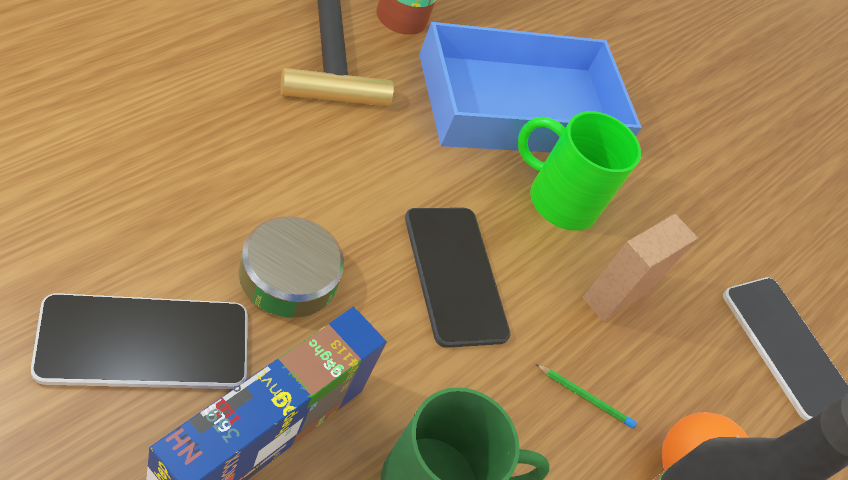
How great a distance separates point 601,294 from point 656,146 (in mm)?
258

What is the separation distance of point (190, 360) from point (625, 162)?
1.478ft

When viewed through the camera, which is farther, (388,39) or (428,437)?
(388,39)

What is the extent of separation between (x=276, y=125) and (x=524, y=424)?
1.206 feet

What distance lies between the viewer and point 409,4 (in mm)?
949

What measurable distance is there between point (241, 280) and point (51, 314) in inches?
5.78

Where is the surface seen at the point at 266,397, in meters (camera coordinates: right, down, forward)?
(-0.106, 0.106, 0.594)

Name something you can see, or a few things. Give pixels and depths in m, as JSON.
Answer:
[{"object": "tray", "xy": [516, 84], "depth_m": 0.982}, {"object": "box", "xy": [639, 266], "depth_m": 0.762}]

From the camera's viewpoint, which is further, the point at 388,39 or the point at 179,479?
the point at 388,39

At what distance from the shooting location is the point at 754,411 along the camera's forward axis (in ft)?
2.670

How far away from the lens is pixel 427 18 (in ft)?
3.220

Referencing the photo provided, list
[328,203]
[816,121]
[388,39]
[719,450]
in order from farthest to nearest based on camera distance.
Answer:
[816,121] → [388,39] → [328,203] → [719,450]

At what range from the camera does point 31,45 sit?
0.825 meters

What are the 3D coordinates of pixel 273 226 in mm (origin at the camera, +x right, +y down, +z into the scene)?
(-126, -11, 740)

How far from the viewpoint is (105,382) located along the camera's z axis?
0.651m

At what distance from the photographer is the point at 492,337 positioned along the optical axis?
77.0 centimetres

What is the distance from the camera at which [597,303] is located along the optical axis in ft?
2.693

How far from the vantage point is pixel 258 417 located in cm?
58.4
